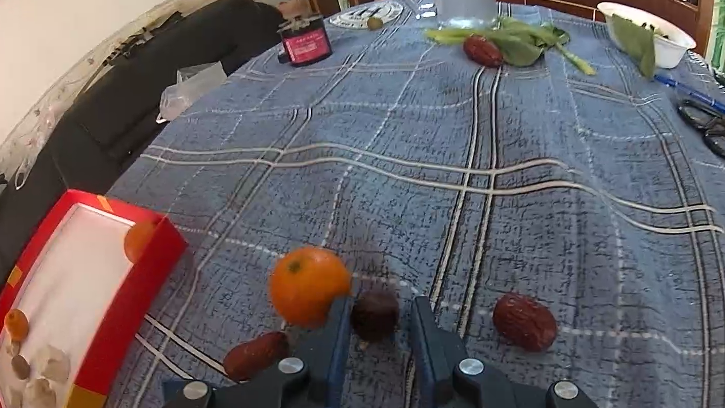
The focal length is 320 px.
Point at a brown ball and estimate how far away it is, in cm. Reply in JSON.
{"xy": [374, 314], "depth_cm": 11.5}
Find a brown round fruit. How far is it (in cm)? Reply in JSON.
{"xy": [522, 319], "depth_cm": 10.7}
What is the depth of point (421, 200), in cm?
17.3
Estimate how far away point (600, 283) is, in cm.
11.2
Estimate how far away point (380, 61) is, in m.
0.31
